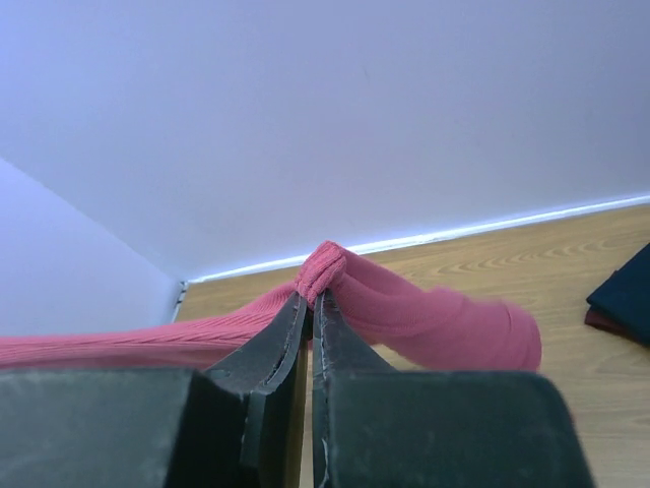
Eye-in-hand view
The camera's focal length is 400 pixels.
Tell me the distance between pixel column 614, row 451 and pixel column 417, row 439. (Unit: cm) Leave out the unit.
=> 54.8
depth of pixel column 363, row 423
(Unit: cm) Leave out the unit.
=> 3.1
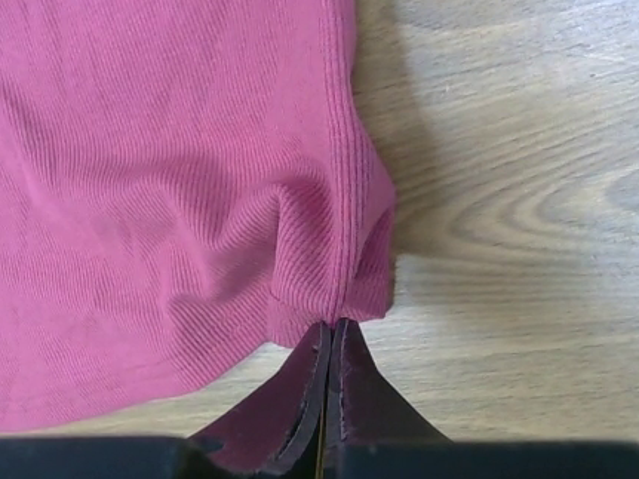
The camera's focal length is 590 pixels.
Tell me the distance between pixel column 578, row 456 and pixel column 593, row 168. (Unit: cm) Leave out the unit.
=> 15.1
depth of pixel column 34, row 171
(Unit: cm) Leave out the unit.
=> 22.7
